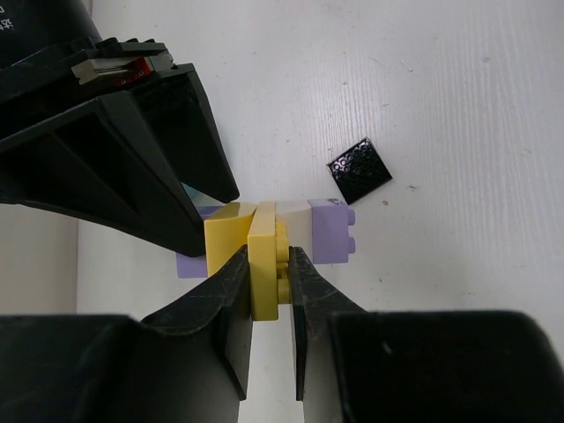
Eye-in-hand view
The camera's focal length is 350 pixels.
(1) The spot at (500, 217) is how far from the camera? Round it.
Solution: 27 cm.
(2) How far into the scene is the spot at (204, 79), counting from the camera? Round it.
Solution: It's roughly 45 cm from the lens.
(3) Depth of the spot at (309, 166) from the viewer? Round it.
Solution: Maybe 36 cm.
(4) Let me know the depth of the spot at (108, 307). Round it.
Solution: Approximately 50 cm.
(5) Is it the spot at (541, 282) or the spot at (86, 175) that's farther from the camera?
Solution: The farther one is the spot at (541, 282).
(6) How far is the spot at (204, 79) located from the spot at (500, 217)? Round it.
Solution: That's roughly 37 cm.
